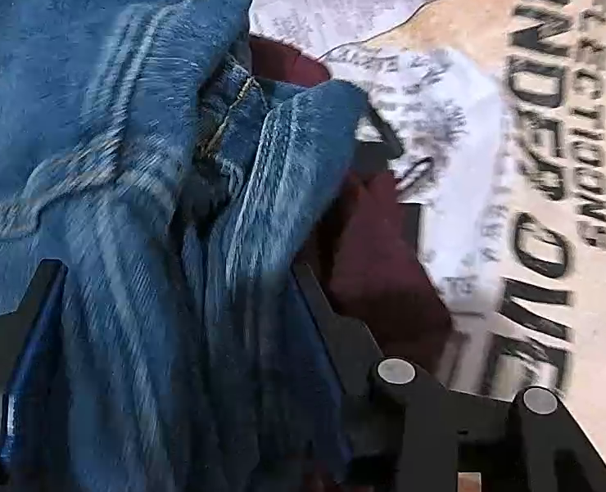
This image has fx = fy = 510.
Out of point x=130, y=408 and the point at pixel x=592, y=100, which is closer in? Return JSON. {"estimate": "point x=130, y=408"}
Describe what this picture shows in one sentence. Blue denim fabric is bunched between the jaws of a black gripper, with dark red cloth, a white printed item and a tan surface with large black lettering behind it.
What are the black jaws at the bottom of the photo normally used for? Gripping and picking up objects
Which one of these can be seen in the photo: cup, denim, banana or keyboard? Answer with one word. Denim
